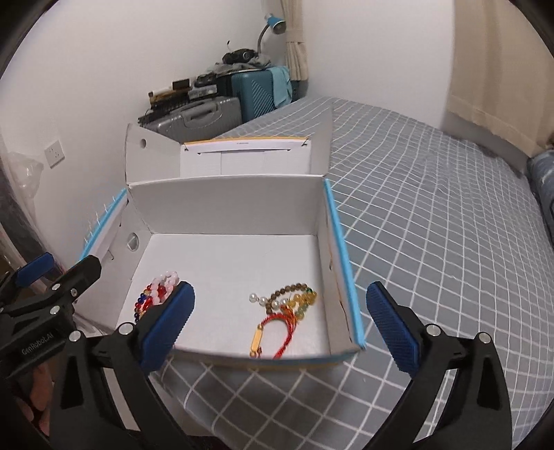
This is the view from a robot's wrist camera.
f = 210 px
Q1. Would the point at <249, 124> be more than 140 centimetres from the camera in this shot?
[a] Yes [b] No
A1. b

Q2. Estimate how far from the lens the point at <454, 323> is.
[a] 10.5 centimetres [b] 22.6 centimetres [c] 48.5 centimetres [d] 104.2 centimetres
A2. b

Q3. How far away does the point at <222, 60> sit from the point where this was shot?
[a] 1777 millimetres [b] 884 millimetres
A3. b

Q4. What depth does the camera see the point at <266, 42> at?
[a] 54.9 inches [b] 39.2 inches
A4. b

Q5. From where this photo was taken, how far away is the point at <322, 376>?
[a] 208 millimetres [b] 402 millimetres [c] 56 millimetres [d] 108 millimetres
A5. a

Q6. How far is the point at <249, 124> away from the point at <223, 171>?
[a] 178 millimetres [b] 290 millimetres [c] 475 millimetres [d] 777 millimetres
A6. c

